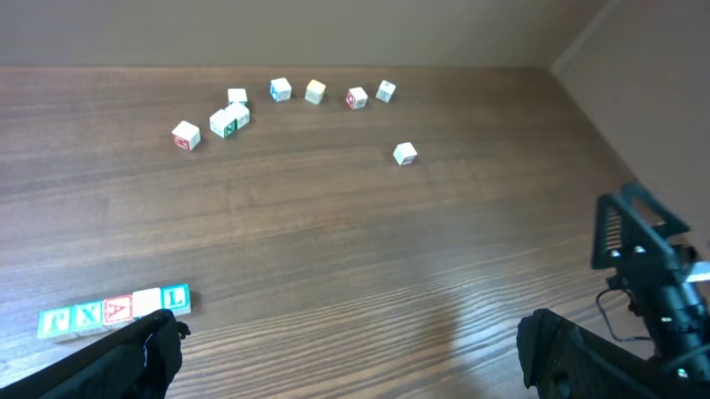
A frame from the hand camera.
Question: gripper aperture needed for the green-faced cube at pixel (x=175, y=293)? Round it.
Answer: 3 centimeters.

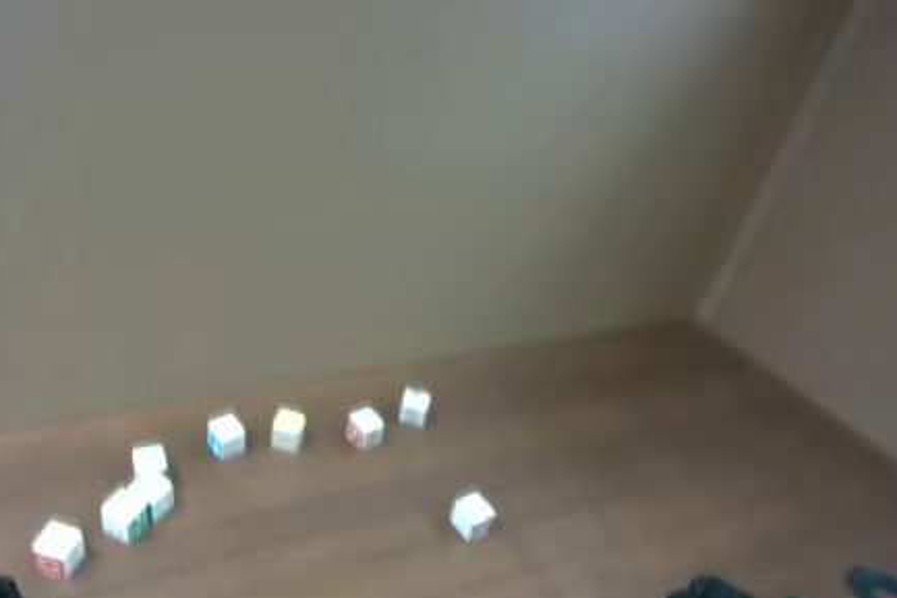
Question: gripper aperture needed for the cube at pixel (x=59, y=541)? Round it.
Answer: 4 centimeters.

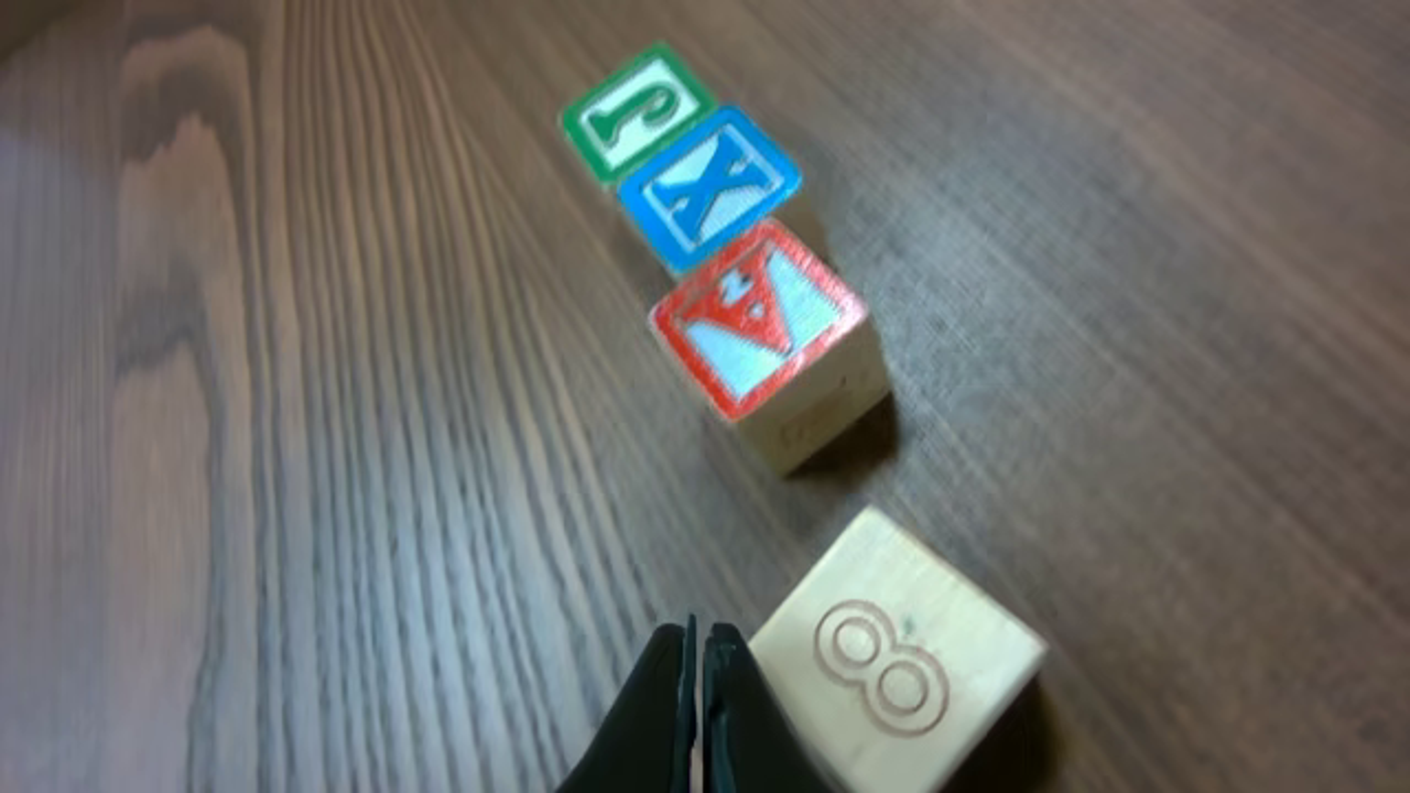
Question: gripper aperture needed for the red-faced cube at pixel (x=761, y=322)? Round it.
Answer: 3 centimeters.

